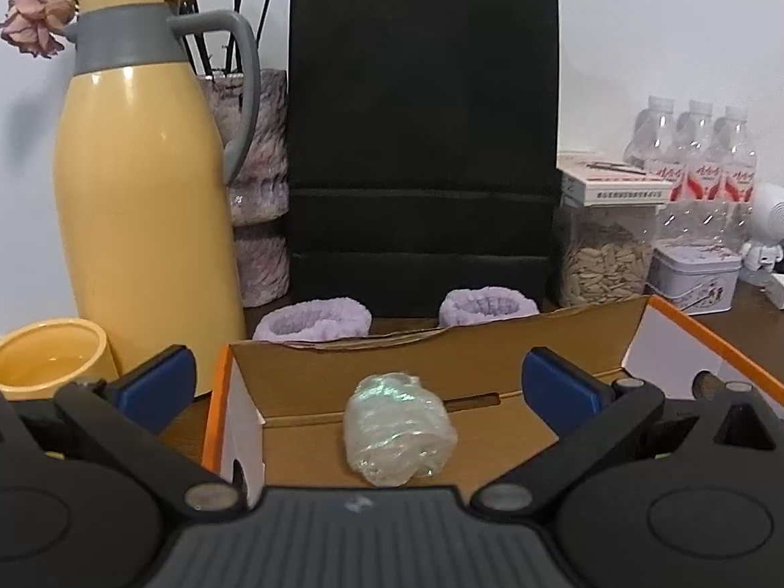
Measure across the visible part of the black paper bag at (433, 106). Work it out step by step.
Actual size ≈ 24.8 cm
Edge pixels: (289, 106), (557, 106)
Apparent size = 557 - 289 = 268 px
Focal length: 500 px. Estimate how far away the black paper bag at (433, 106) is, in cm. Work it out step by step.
Depth = focal length · actual size / apparent size = 500 · 24.8 / 268 = 46.3 cm
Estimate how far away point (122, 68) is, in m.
0.304
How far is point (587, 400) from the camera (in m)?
0.100
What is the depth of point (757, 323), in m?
0.422
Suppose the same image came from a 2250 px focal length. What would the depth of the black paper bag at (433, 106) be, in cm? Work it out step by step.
Depth = focal length · actual size / apparent size = 2250 · 24.8 / 268 = 208.2 cm
